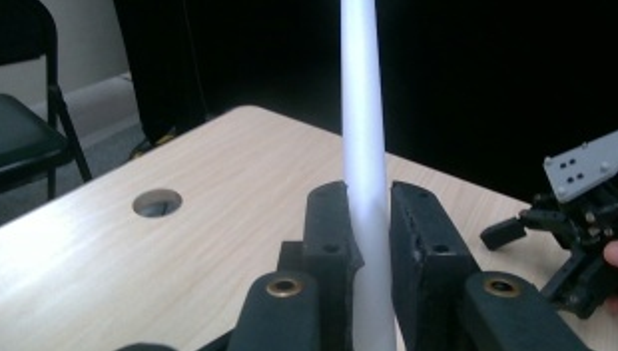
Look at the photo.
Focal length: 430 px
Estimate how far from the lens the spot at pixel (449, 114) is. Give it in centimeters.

108.5 cm

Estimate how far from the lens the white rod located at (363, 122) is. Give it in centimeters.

11.1 cm

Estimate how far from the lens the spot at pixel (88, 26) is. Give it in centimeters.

153.3 cm

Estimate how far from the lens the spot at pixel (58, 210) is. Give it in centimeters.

43.3 cm

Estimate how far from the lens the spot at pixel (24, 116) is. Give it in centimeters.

103.9 cm

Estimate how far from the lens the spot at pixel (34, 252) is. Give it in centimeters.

38.4 cm

